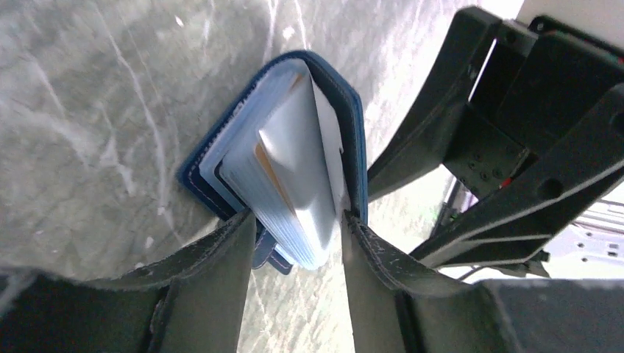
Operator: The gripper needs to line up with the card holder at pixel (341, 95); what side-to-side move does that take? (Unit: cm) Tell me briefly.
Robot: Looks like 1.9 cm to the right.
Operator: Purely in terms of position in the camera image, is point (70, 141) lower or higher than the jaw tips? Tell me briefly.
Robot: Point (70, 141) is higher in the camera image.
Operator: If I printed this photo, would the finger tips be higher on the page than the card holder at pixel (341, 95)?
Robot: No.
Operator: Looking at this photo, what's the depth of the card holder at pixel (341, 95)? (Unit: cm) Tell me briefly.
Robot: About 13.6 cm.
